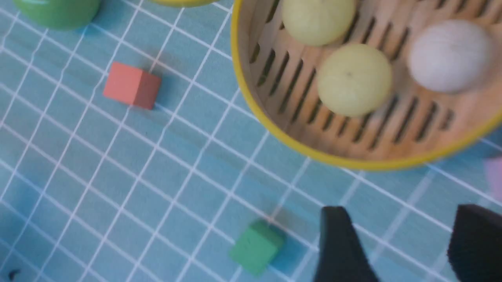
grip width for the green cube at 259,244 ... 1.4 in
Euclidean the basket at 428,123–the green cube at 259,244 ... 6.8 in
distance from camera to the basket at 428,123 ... 11.3 in
